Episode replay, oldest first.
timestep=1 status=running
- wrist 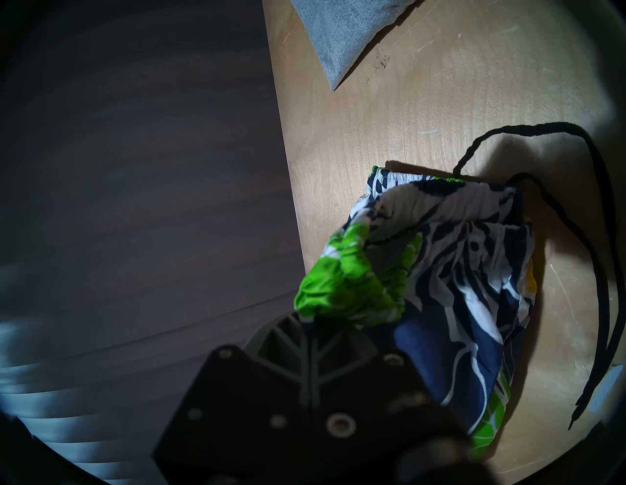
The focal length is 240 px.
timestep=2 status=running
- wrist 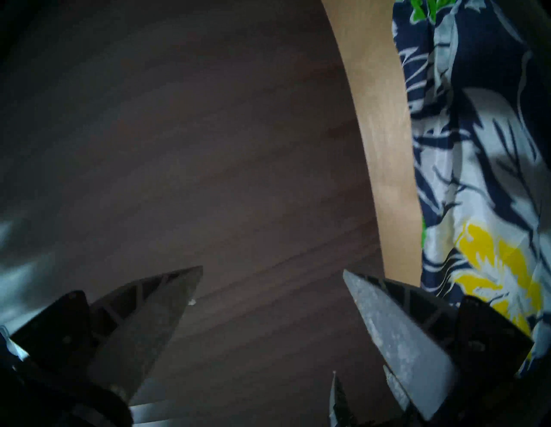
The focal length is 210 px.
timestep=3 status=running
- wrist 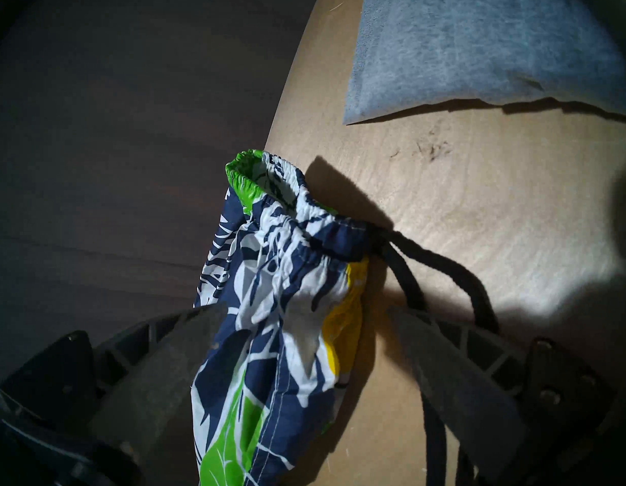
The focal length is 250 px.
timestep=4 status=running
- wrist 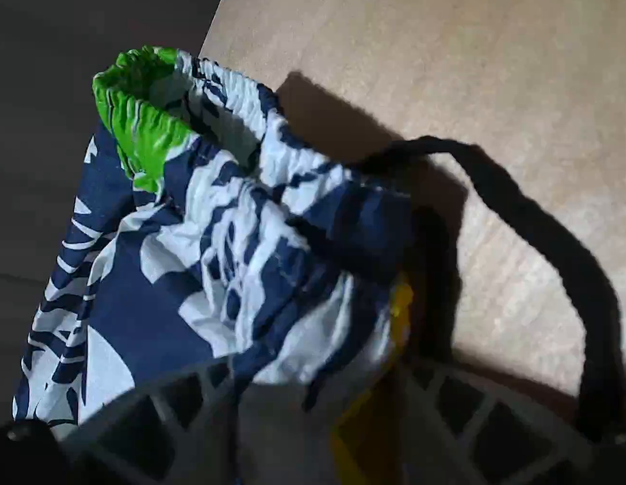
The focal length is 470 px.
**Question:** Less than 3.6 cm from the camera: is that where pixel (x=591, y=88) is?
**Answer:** No.

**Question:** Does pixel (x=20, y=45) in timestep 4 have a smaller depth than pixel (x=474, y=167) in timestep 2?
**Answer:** No.

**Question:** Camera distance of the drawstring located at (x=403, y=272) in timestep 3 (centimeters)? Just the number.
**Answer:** 12.0

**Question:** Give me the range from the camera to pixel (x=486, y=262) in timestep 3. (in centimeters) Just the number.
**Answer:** 8.7

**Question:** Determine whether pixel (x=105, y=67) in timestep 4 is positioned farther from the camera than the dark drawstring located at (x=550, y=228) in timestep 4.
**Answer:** Yes.

